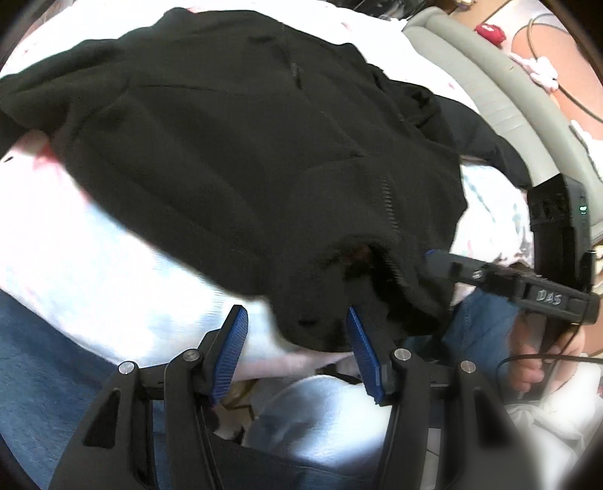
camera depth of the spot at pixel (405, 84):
16 inches
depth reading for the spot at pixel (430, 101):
15 inches
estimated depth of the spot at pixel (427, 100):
15 inches
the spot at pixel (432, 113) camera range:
15 inches
